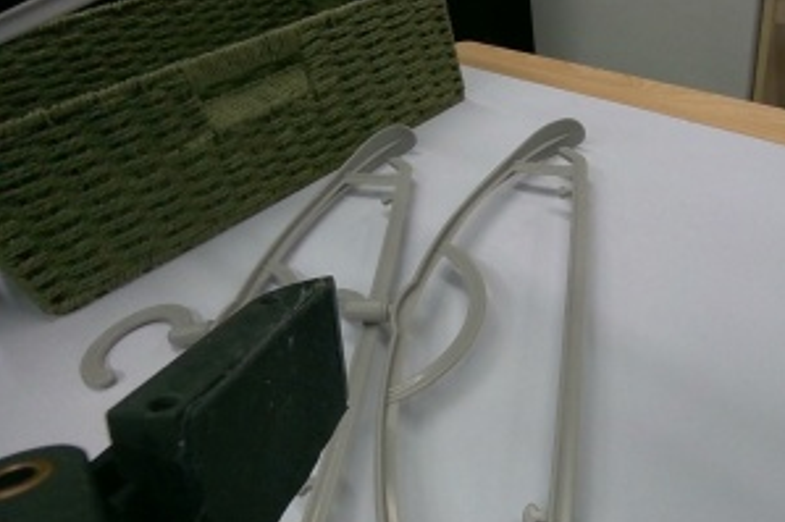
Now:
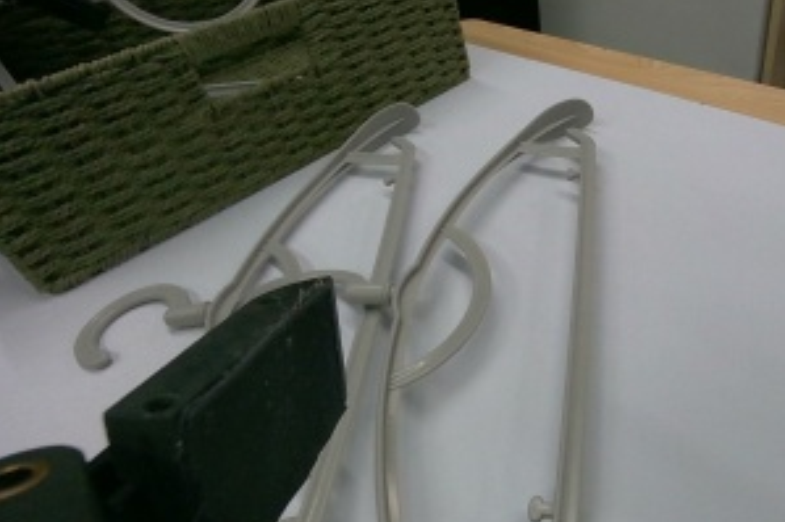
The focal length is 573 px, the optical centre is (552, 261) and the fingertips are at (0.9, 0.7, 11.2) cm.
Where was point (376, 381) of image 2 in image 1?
[375, 395]
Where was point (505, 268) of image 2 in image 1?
[500, 284]
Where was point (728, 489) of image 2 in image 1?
[720, 494]
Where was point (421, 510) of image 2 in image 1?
[419, 519]
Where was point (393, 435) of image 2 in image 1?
[392, 448]
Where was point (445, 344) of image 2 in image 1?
[442, 358]
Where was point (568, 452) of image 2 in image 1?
[561, 461]
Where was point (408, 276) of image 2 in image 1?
[406, 293]
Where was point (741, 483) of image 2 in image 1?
[733, 488]
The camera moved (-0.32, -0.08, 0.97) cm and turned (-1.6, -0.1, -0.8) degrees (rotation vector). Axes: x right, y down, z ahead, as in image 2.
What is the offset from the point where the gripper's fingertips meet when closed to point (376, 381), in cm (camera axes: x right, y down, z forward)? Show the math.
Match in image 1: (375, 395)
Lens distortion: small
With the camera's turn undone = (375, 395) rotated by (1.6, 0.1, 0.8) degrees = (375, 376)
Parallax in y = 376 - 381 = -5 px, too small to triangulate
Depth ≈ 29.3 cm
Right of the camera = (x - centre x) * depth / focal length = (376 - 552) * 29.3 / 573 = -9.0 cm
Down from the camera = (y - centre y) * depth / focal length = (381 - 261) * 29.3 / 573 = 6.1 cm
Offset = (right, down, depth) - fingertips = (-9.0, 6.1, 29.3) - (0.9, 0.7, 11.2) = (-9.9, 5.4, 18.1) cm
Between the fingers? no
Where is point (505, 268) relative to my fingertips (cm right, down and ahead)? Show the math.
Match in image 1: (500, 284)
Lens distortion: small
With the camera's turn undone = (500, 284) rotated by (1.6, 0.1, 0.8) degrees = (501, 267)
Parallax in x = 501 - 505 = -4 px, too small to triangulate
Depth ≈ 34.7 cm
Right of the camera = (x - centre x) * depth / focal length = (505 - 552) * 34.7 / 573 = -2.8 cm
Down from the camera = (y - centre y) * depth / focal length = (268 - 261) * 34.7 / 573 = 0.4 cm
Offset = (right, down, depth) - fingertips = (-2.8, 0.4, 34.7) - (0.9, 0.7, 11.2) = (-3.7, -0.3, 23.5) cm
Between the fingers? no
